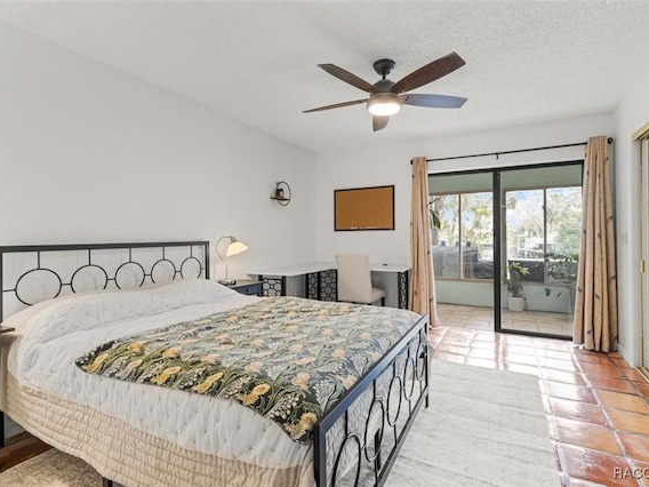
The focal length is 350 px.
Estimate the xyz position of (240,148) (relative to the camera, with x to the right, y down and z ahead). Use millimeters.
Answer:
(-982, -1122, 4087)

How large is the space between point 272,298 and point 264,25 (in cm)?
199

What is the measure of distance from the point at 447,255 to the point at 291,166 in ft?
9.56

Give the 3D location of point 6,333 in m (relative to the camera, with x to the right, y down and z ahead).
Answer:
(-1.80, 0.51, 2.01)

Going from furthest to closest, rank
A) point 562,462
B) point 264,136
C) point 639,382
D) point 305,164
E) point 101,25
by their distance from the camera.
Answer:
point 305,164 > point 264,136 > point 639,382 > point 101,25 > point 562,462

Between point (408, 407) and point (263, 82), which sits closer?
point (408, 407)

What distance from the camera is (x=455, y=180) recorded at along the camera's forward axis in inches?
210

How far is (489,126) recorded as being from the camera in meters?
4.19

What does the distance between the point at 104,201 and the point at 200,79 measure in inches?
50.4

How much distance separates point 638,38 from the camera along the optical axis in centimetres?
231

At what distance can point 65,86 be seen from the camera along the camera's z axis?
252 cm

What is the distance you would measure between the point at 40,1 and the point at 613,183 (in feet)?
16.7

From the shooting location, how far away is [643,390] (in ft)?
8.75

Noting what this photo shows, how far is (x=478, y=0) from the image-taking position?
6.46 ft

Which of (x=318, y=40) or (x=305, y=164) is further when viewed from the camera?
(x=305, y=164)

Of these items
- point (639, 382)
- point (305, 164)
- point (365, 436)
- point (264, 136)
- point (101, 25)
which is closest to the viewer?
point (365, 436)

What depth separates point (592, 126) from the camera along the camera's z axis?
380 cm

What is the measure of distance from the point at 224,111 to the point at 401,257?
3016 mm

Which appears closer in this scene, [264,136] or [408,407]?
[408,407]

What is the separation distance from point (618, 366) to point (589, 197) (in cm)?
174

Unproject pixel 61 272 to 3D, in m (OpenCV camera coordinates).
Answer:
(-1.85, 0.20, 2.48)

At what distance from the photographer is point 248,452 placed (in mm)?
1165

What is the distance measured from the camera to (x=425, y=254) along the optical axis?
461 cm
